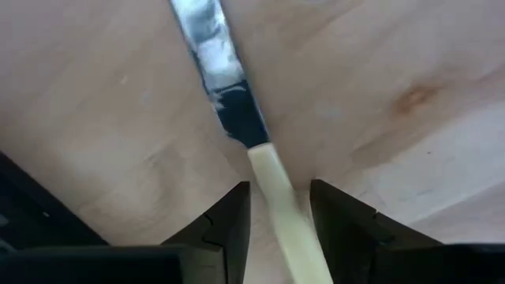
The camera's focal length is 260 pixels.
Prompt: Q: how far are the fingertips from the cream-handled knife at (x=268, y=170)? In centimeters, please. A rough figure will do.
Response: Something like 1 centimeter.

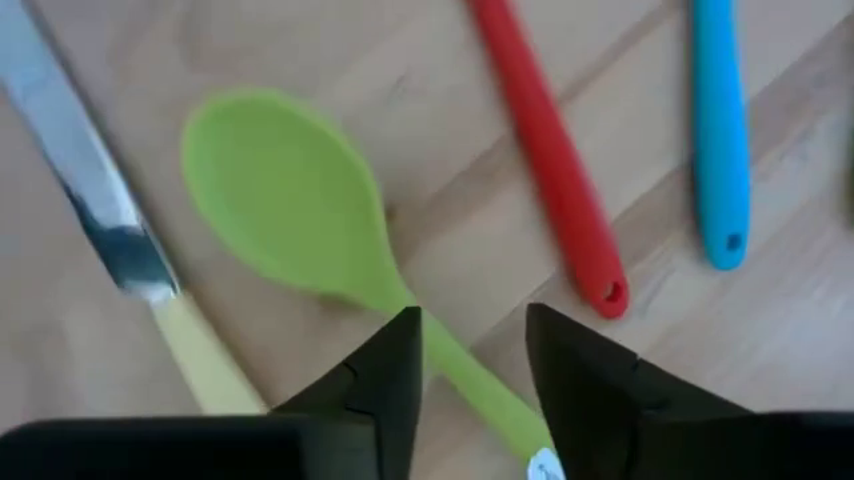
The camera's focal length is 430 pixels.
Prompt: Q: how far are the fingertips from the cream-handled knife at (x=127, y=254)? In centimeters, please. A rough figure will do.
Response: Something like 10 centimeters.

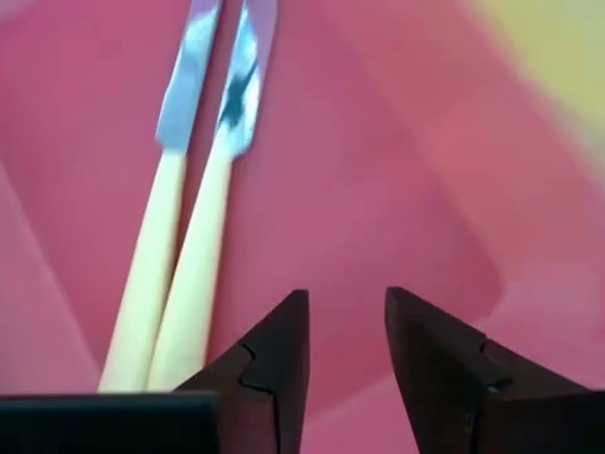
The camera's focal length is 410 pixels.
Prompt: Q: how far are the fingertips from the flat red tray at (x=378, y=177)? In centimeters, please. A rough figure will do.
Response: Something like 8 centimeters.

